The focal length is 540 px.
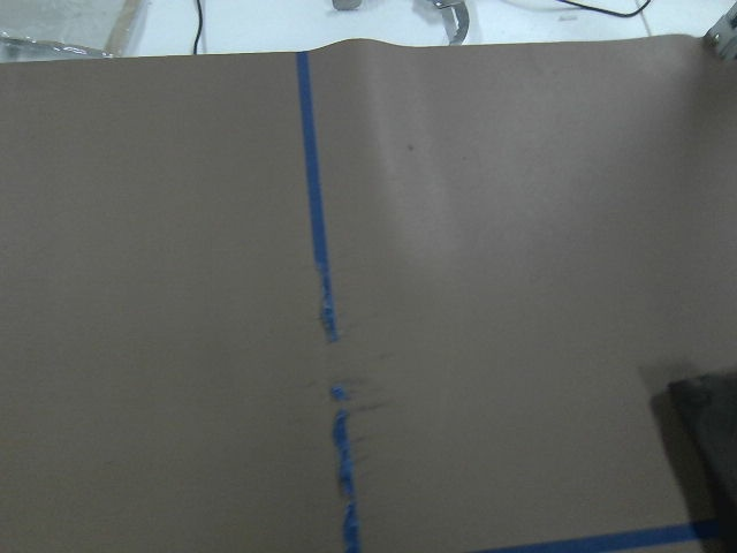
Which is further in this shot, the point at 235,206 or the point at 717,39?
the point at 717,39

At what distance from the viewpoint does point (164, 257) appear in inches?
15.11

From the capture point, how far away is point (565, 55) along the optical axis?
0.468m

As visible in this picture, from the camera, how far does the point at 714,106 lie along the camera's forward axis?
456 millimetres

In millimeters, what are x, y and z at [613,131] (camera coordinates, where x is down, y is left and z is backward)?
(-122, -201, -442)

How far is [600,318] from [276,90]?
30.9 cm

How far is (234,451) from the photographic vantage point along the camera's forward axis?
0.339m

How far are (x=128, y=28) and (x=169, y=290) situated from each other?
0.366 meters

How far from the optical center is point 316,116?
0.433m

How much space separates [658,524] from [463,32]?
1.654 ft

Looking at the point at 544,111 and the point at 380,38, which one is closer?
the point at 544,111

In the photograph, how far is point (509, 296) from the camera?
38.5 centimetres

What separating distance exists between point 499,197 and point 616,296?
0.369 ft

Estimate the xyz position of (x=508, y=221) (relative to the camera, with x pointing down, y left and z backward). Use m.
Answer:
(-0.044, -0.106, -0.407)

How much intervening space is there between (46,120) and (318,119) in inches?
8.42

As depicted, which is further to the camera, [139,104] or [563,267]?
[139,104]

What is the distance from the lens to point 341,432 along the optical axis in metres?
0.346

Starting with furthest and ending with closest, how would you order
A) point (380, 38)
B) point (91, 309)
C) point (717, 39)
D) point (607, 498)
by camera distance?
point (380, 38) → point (717, 39) → point (91, 309) → point (607, 498)

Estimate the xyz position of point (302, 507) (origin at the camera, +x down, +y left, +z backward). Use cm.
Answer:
(14.0, 4.1, -32.8)

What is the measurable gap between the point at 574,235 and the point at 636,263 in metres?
0.049

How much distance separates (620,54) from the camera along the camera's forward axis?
1.545ft

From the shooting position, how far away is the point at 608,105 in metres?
0.451

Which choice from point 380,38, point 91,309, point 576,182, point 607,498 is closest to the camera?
point 607,498
